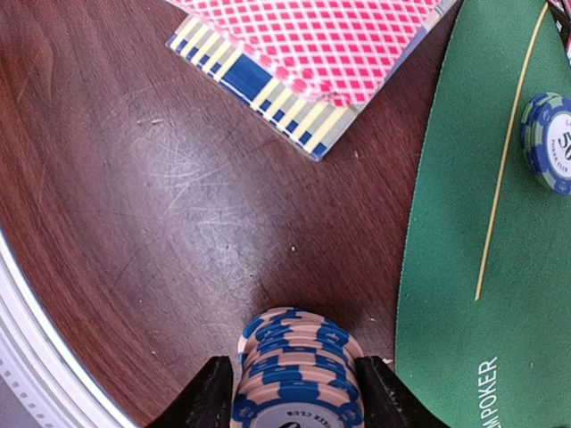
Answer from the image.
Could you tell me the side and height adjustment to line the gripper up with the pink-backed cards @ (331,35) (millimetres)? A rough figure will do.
8 mm to the right / 100 mm up
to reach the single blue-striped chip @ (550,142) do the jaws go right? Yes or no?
Yes
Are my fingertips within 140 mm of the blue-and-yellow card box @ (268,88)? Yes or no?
Yes
